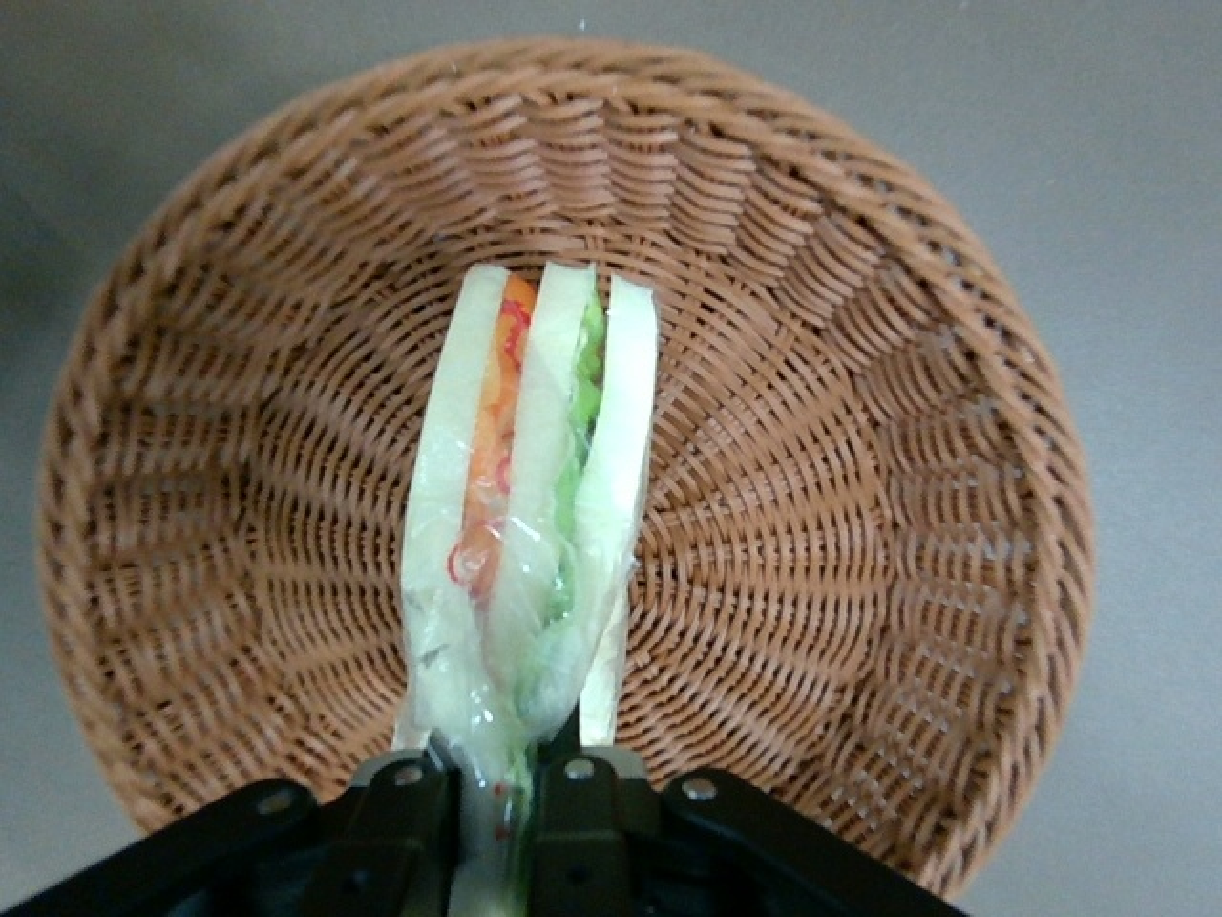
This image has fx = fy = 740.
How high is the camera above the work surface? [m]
approx. 0.249 m
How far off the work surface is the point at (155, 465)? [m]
approx. 0.038 m
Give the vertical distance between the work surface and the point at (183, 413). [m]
approx. 0.034 m
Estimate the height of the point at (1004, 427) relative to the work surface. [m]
approx. 0.054 m
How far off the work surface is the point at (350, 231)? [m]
approx. 0.027 m
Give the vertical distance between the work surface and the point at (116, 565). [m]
approx. 0.045 m
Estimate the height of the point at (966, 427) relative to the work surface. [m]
approx. 0.044 m
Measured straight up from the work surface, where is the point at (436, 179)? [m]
approx. 0.030 m
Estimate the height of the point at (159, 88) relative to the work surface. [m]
approx. 0.000 m
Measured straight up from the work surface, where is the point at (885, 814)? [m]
approx. 0.038 m
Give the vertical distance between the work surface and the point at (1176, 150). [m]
approx. 0.000 m
